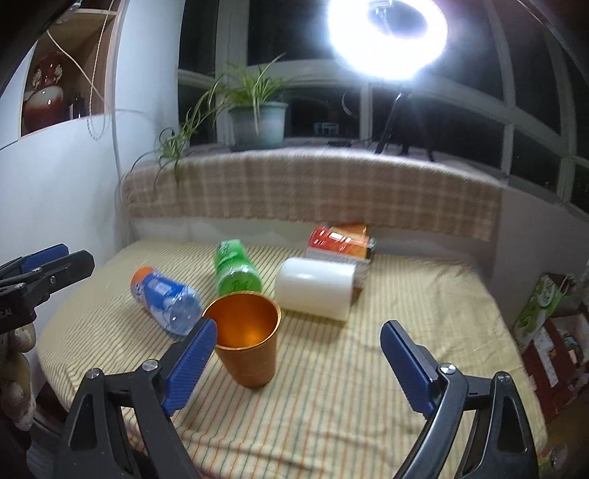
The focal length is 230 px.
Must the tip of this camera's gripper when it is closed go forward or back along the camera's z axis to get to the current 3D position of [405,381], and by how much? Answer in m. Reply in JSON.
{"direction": "back", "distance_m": 0.054}

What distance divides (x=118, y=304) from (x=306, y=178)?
1.371ft

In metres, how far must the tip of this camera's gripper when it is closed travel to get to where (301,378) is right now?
0.133

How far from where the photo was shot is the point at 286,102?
1015 millimetres

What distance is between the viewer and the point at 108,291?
1.110 ft

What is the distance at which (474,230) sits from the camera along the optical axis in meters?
0.362

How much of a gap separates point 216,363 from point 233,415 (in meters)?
0.070

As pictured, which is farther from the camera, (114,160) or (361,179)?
(114,160)

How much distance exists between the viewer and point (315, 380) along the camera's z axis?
21.6 centimetres

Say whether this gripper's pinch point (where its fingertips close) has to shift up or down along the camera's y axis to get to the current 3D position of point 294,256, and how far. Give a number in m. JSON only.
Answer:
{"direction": "up", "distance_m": 0.033}

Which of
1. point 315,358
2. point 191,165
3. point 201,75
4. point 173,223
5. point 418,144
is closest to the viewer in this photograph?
point 315,358

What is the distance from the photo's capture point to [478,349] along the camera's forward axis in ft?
0.697

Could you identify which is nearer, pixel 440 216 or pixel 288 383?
pixel 288 383

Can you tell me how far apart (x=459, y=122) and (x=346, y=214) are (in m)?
1.108

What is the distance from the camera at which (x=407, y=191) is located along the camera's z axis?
1.208 ft

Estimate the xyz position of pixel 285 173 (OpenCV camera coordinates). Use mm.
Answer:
(-21, -149, 402)

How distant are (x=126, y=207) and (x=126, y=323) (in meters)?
0.428

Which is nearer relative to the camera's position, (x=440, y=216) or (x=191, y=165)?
(x=440, y=216)

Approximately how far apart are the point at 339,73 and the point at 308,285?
3.678 ft

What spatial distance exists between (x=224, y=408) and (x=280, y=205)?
35.8 cm

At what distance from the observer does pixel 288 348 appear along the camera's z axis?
257 mm

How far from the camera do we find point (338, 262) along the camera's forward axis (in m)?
0.311

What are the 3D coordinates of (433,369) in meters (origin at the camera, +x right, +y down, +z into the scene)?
(0.051, 0.043, 0.066)

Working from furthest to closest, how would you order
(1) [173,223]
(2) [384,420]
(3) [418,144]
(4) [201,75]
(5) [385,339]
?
(3) [418,144], (4) [201,75], (1) [173,223], (2) [384,420], (5) [385,339]

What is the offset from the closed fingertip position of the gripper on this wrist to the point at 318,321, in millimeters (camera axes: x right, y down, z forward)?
(28, 53, 164)

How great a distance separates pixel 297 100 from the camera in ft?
3.284

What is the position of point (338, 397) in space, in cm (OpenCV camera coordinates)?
(4.3, 14.6, 19.7)
